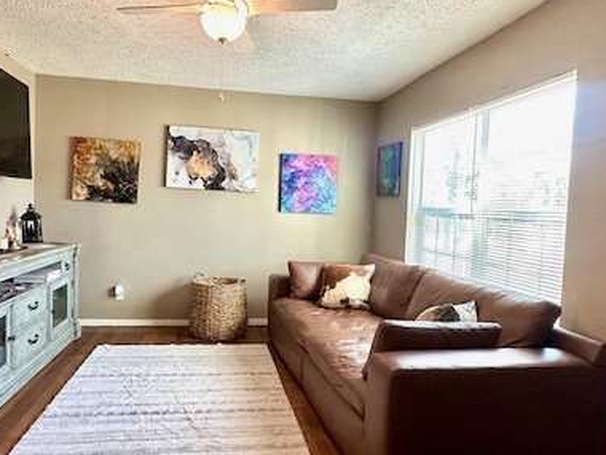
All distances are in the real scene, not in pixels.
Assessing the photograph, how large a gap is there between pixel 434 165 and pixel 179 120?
96.6 inches

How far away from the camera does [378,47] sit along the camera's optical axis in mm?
3417

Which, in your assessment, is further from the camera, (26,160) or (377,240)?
(377,240)

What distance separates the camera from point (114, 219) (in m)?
4.24

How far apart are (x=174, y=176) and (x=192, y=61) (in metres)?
1.17

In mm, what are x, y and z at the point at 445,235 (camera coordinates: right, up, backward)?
(1133, -77, -3851)

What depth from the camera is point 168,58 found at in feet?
11.8

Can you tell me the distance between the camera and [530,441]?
6.48 feet

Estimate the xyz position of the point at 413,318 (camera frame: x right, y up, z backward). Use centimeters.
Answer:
(74, -64, -317)

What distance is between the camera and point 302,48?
339cm

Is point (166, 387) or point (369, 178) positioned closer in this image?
point (166, 387)

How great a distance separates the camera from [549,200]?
2756 mm

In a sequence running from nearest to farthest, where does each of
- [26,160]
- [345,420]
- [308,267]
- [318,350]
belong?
[345,420], [318,350], [26,160], [308,267]

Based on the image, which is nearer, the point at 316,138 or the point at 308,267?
the point at 308,267

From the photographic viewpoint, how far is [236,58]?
11.8 ft

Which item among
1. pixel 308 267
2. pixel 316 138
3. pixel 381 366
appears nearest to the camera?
pixel 381 366

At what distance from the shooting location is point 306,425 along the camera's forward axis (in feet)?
8.23

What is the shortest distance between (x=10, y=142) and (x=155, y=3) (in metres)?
1.45

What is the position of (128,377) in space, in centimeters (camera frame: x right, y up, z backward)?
(-125, -107, -292)

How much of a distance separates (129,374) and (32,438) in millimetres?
945

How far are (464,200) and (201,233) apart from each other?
8.01ft

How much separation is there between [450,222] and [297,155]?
1725 millimetres

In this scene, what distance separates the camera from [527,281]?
2902mm
